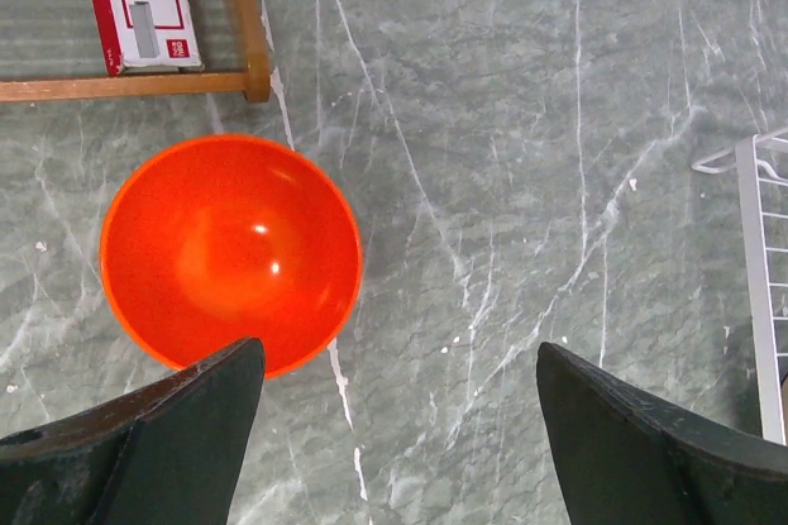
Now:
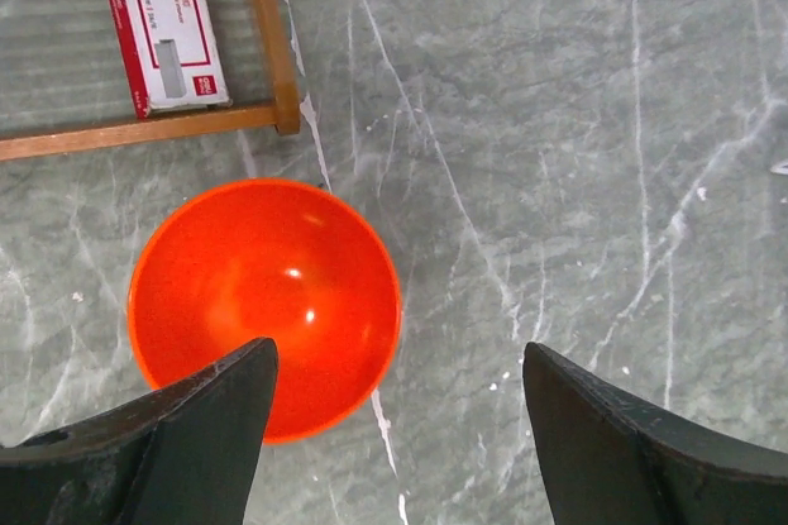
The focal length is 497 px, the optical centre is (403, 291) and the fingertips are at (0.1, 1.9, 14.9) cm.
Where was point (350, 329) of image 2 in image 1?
[312, 285]
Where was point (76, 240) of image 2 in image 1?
[41, 191]
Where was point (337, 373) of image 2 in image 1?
[297, 325]
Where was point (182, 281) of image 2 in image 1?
[152, 230]
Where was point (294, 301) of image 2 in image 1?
[260, 255]
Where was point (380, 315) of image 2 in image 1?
[342, 270]
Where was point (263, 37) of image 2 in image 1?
[236, 7]
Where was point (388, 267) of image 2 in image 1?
[351, 225]
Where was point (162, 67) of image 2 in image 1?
[136, 28]
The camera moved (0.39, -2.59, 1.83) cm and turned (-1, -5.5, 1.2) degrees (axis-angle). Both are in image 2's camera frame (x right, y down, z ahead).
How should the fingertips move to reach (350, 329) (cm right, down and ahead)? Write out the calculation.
In image 1: (312, 285)
Lens distortion: small
Corrected for the turn = (312, 285) rotated by (1, 5.5, -1.2) degrees = (360, 278)
Shift in y = 278 − 329 = -51 px
Pixels from centre = 278 − 291 = -13 px
Depth = (focal length × move down − pixels from centre × move ahead) ÷ shift = (497 × (-2.59) − (-13) × 1.83) ÷ (-51) = (-1287.23 − (-23.79)) ÷ (-51) = -1263.44 ÷ (-51) = 24.8 cm
Right of the camera = (x − centre x) × depth ÷ focal length = (350 − 403) × 24.8 ÷ 497 = -2.6 cm
Down from the camera = (y − centre y) × depth ÷ focal length = (329 − 291) × 24.8 ÷ 497 = 1.9 cm
From the fingertips = (right, down, depth) − fingertips = (-2.6, 1.9, 24.8) − (0.1, 1.9, 14.9) = (-2.7, 0.0, 9.9) cm
Would the fingertips close on that exact spot? no
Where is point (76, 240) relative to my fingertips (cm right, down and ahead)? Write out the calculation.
In image 1: (41, 191)
Lens distortion: small
Corrected for the turn = (41, 191) rotated by (1, 5.5, -1.2) degrees = (106, 195)
Shift in y = 195 − 240 = -45 px
Pixels from centre = 195 − 291 = -96 px
Depth = (focal length × move down − pixels from centre × move ahead) ÷ shift = (497 × (-2.59) − (-96) × 1.83) ÷ (-45) = (-1287.23 − (-175.68)) ÷ (-45) = -1111.55 ÷ (-45) = 24.7 cm
Right of the camera ≈ -16.5 cm
Down from the camera ≈ -2.6 cm
From the fingertips = (right, down, depth) − fingertips = (-16.5, -2.6, 24.7) − (0.1, 1.9, 14.9) = (-16.6, -4.5, 9.8) cm
Would the fingertips close on that exact spot? no
